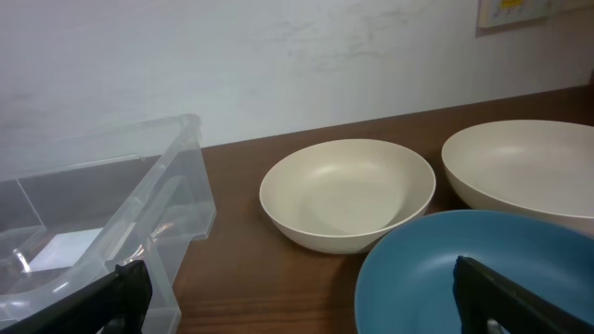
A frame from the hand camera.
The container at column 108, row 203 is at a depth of 43.7 cm.
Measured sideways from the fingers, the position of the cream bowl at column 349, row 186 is 7.4 cm to the right.
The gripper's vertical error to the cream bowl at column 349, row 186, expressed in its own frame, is 12.9 cm down.
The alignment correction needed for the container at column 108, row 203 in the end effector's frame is 27.4 cm to the left and 16.0 cm down.
